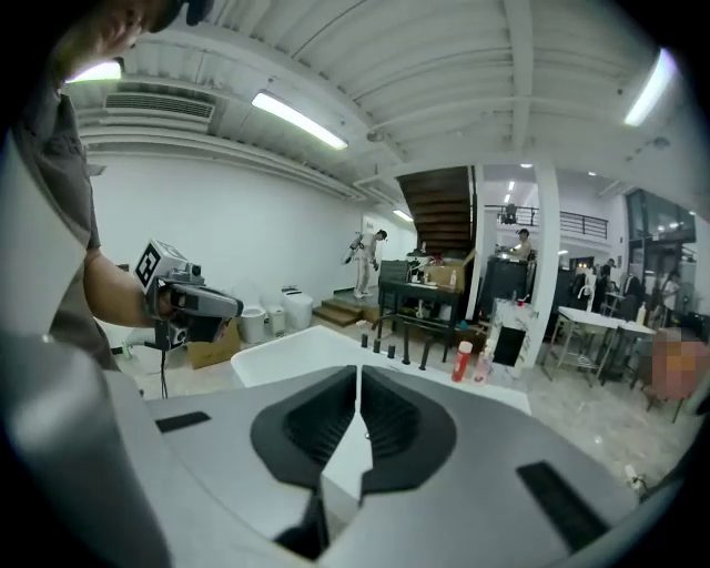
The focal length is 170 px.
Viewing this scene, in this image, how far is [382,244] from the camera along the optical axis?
5206mm

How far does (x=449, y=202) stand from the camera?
2848 millimetres

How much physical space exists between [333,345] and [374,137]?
2.13 m

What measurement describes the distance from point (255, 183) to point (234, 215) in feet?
2.06

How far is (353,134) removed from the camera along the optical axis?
1886mm

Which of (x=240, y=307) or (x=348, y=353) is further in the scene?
(x=348, y=353)

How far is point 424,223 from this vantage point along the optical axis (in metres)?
3.62

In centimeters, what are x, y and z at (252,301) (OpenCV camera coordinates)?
(-152.6, 24.4, 222.2)

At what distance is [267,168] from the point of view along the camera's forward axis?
7.084 ft

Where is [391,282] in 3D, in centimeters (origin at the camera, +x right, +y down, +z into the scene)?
(45.0, -2.9, 217.5)

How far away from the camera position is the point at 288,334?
2362 millimetres

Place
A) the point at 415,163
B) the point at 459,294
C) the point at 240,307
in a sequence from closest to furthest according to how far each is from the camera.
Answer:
the point at 240,307 < the point at 459,294 < the point at 415,163

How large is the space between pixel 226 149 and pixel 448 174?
3328 mm

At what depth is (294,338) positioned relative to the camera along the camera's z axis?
3.850 feet

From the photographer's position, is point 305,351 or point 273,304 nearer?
point 305,351

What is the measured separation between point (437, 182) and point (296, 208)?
8.475 feet

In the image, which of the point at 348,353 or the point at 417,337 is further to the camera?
the point at 417,337

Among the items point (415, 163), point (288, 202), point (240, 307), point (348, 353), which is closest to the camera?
point (240, 307)

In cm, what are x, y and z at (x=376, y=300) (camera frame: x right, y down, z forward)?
(43.4, 34.0, 363.0)

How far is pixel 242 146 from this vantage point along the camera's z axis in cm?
151.2

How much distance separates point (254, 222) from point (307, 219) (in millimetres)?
1032

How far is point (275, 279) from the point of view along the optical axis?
2725 mm

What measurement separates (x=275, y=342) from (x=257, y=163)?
8.778 ft
